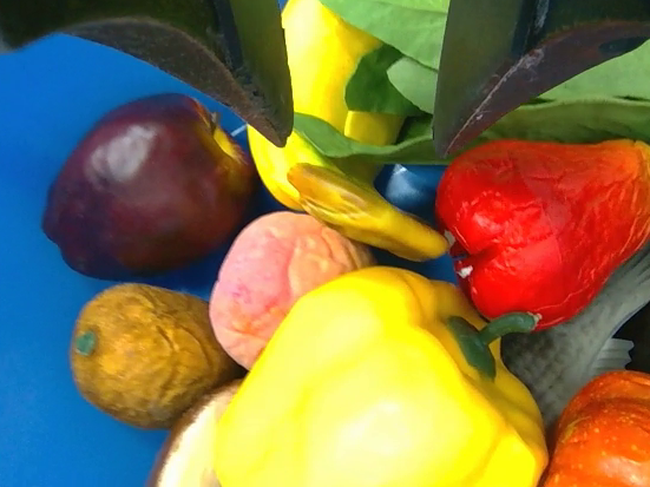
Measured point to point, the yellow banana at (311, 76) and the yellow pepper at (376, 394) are one hundred twenty-one millimetres apart.
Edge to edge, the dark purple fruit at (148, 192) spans seventy-eight millimetres.
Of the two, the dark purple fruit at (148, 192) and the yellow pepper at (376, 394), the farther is the dark purple fruit.
